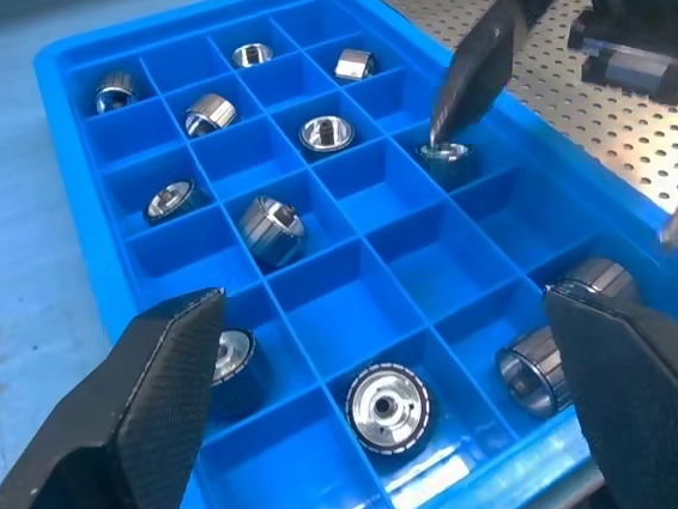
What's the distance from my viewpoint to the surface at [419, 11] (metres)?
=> ~0.454 metres
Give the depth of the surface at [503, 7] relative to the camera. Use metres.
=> ~0.161 metres
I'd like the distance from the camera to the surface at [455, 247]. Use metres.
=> ~0.251 metres
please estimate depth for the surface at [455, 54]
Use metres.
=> ~0.169 metres
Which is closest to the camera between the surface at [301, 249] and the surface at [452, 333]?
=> the surface at [452, 333]
